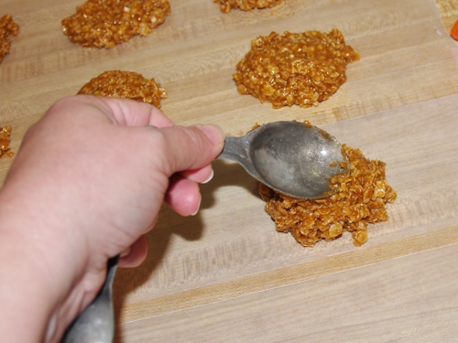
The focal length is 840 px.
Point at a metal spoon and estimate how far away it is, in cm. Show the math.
Pixel: (288, 157)
Edge pixels: (224, 144), (345, 169)
Span in pixels = √((345 − 224)² + (169 − 144)²) = 124 px
Actual span ≈ 6.2 cm
Depth = focal length × actual span ÷ span in pixels = 840 × 6.2 ÷ 124 = 42.0 cm
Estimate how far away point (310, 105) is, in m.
0.473
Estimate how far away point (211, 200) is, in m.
0.448
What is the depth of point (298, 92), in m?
0.470
